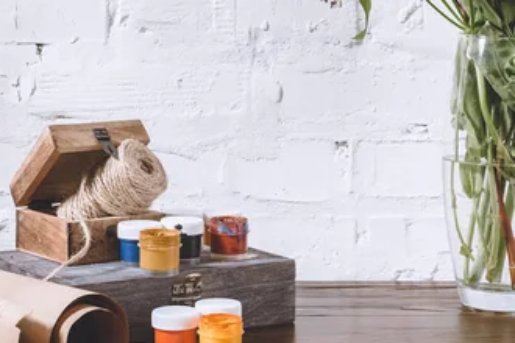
1. how long is the open wooden box lid at pixel [67, 158] actually, not in the image
Give it in meters.
0.11 m
2. How long is the jute string in meters?
0.12 m
3. Let me know the depth of the jute string. Give it in meters.
1.33 m
